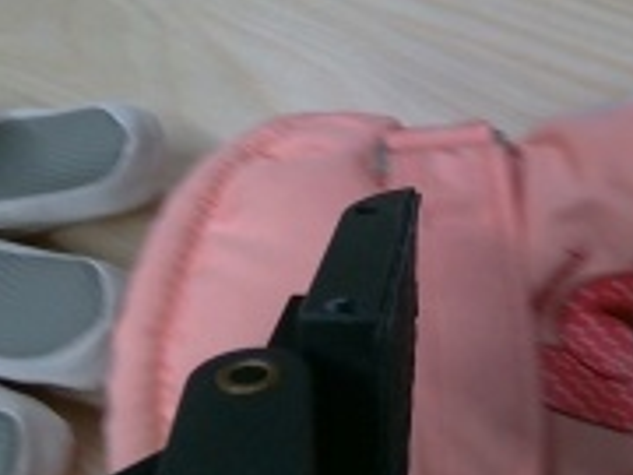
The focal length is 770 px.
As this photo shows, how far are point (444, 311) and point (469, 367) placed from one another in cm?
1.2

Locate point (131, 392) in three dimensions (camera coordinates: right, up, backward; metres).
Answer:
(-0.034, -0.029, -0.154)

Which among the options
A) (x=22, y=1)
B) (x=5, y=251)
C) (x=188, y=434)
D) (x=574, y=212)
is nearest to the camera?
(x=188, y=434)

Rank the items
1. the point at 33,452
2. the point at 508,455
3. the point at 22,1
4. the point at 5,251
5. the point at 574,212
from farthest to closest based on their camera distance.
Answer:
the point at 22,1, the point at 5,251, the point at 33,452, the point at 574,212, the point at 508,455

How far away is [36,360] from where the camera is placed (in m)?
0.181

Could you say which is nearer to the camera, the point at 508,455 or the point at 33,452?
the point at 508,455

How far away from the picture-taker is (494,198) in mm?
150

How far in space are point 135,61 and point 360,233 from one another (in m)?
0.160

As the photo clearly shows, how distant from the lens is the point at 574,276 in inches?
5.43

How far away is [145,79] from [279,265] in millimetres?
100

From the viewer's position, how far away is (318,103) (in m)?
0.208

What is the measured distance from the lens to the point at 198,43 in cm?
22.8

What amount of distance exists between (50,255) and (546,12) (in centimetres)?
14.0

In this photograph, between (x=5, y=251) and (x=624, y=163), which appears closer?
(x=624, y=163)

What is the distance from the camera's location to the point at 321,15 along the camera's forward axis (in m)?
0.221

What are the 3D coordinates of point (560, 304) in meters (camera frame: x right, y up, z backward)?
(0.045, -0.012, -0.136)

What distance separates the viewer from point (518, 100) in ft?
0.625

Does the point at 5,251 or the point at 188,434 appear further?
the point at 5,251

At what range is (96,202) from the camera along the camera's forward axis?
0.193 m

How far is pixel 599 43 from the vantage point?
0.627 feet

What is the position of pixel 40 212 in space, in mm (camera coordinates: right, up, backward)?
(-64, 6, -195)

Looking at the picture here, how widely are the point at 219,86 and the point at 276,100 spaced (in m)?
0.018

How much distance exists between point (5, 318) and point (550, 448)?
0.125m
